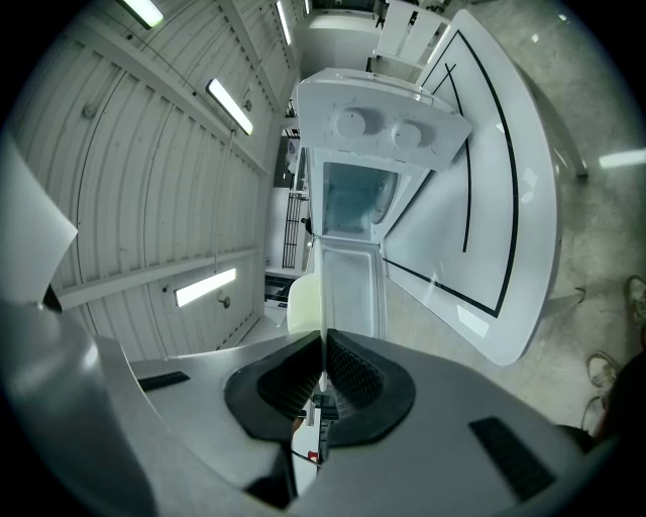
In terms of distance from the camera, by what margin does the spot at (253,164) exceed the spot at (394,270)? 2.14 m
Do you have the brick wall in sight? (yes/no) no
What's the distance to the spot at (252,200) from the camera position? 3.05 m
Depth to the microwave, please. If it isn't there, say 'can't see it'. 0.15 m
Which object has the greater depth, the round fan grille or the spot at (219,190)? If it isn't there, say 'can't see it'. can't see it
